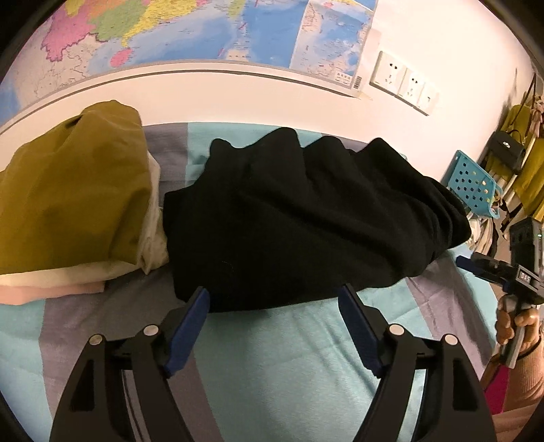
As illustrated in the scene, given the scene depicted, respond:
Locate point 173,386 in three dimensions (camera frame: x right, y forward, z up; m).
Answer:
(-0.072, 0.108, -0.111)

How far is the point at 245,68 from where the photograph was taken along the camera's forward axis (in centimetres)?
26.1

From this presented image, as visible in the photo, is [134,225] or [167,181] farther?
[167,181]

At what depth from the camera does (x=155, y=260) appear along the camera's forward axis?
0.15m

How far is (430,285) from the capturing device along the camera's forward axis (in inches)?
8.73

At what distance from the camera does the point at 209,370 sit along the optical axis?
124 millimetres

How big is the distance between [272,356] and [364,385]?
0.09m

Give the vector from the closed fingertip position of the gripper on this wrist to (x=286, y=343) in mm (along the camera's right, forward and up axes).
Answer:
(12, 20, -54)

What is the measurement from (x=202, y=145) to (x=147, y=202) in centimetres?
21.9

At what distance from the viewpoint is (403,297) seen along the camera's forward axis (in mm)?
199

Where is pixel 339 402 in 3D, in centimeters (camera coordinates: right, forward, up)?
(5.4, 11.9, -13.6)

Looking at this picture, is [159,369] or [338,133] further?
[338,133]

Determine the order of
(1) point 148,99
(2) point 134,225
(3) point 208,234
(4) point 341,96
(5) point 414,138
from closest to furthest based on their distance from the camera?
(2) point 134,225, (3) point 208,234, (1) point 148,99, (4) point 341,96, (5) point 414,138

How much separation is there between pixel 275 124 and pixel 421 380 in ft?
1.47

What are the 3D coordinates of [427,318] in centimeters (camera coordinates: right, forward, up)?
(18.9, 18.6, -10.5)

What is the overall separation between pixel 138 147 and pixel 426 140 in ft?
2.38

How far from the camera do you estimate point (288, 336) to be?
15.5 cm

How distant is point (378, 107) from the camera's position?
0.37 m

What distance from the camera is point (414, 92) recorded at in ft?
1.13

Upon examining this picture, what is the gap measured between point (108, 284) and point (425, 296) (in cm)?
35.6

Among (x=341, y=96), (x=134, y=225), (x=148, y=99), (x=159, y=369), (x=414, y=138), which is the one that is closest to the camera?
(x=159, y=369)

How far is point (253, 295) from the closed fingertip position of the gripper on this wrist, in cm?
2.8

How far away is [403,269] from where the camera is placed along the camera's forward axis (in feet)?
0.62

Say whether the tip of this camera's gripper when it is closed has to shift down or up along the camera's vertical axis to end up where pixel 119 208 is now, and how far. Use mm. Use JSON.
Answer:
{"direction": "up", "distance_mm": 52}

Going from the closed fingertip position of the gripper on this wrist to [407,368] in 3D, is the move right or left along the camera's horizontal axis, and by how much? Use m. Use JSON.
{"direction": "right", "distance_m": 0.045}

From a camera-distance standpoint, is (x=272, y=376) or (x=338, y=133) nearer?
(x=272, y=376)

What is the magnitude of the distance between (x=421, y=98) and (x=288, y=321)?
0.60 metres
